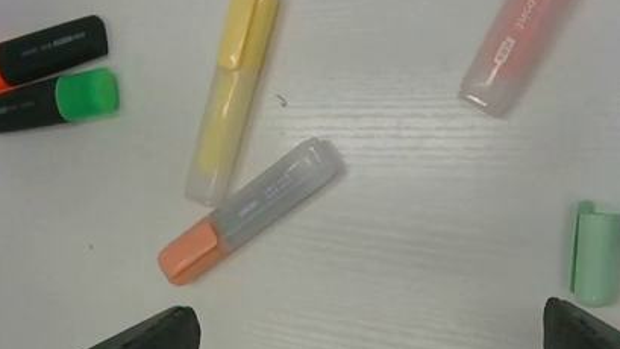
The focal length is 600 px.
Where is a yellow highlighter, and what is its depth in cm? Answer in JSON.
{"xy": [253, 8], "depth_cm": 29.9}
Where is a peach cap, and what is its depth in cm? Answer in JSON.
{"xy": [199, 249], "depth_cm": 31.9}
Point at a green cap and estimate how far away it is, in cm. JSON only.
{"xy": [88, 94], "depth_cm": 33.7}
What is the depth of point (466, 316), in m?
0.288
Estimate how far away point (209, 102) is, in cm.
31.6
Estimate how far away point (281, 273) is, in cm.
32.0
